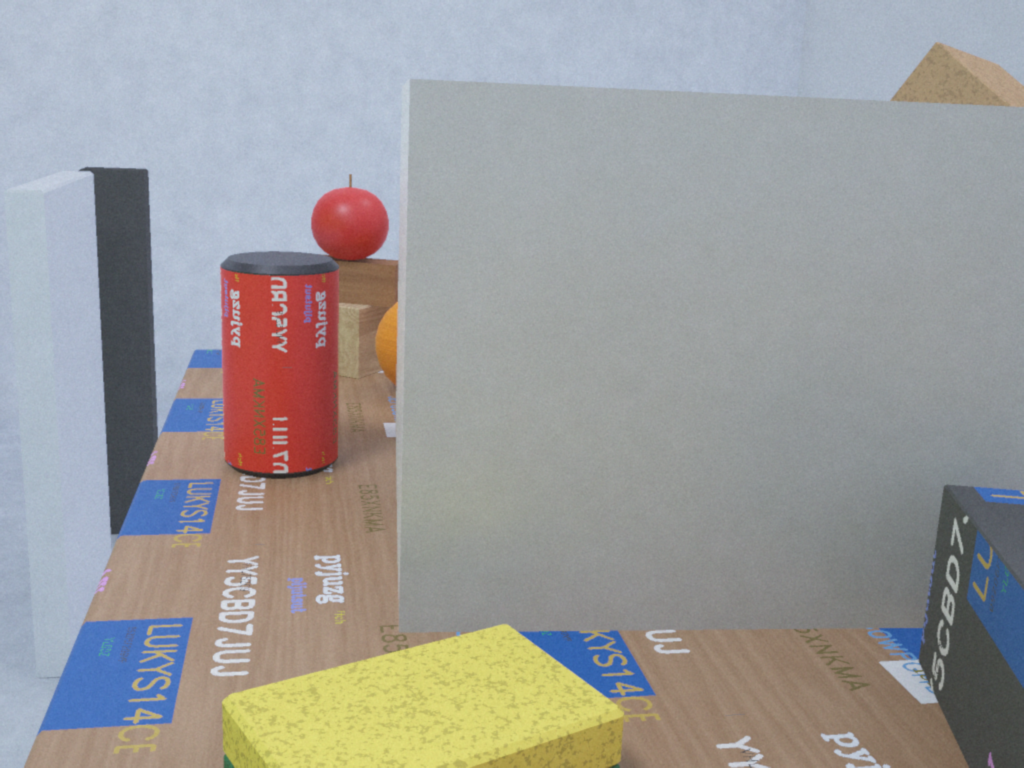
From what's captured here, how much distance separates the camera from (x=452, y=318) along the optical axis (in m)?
0.429

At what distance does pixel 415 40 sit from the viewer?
335.5 centimetres

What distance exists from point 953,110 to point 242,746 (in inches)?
13.52

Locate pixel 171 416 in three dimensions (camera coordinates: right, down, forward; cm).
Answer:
(-22.8, 2.2, 74.6)

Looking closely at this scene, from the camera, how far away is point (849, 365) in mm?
451

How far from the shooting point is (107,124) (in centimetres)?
293.3

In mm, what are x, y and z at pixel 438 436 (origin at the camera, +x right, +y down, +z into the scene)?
(-29, 21, 440)

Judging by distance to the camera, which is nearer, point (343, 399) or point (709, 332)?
point (709, 332)

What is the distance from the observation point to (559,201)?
1.384ft

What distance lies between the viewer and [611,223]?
0.426 metres

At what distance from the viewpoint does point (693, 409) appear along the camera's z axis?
448 millimetres

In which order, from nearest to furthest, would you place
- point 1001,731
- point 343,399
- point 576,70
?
point 1001,731, point 343,399, point 576,70

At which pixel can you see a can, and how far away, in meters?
(280, 362), 0.614 meters

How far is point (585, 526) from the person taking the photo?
0.456 metres

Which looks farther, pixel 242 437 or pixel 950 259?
pixel 242 437

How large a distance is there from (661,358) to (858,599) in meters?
0.140

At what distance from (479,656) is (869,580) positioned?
0.613 ft

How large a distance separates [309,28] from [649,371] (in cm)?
297.4
